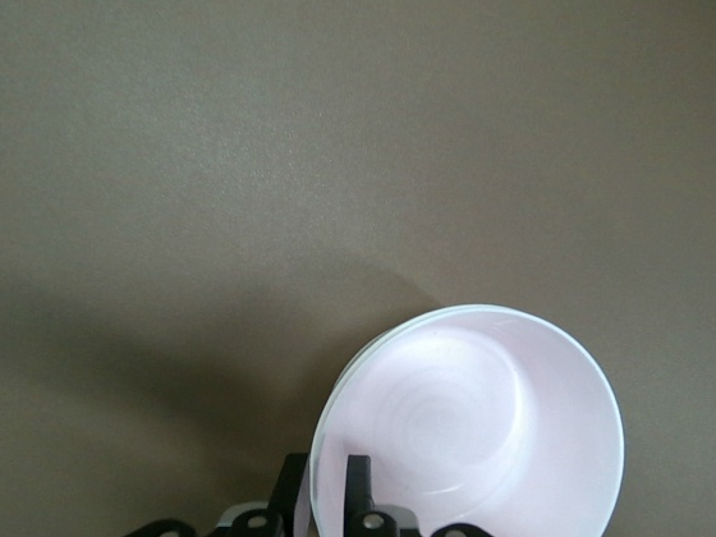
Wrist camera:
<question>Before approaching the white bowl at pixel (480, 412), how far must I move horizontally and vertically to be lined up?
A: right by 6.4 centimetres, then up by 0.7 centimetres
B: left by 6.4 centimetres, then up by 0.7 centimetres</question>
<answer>A</answer>
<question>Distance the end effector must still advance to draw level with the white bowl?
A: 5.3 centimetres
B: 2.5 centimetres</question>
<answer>A</answer>
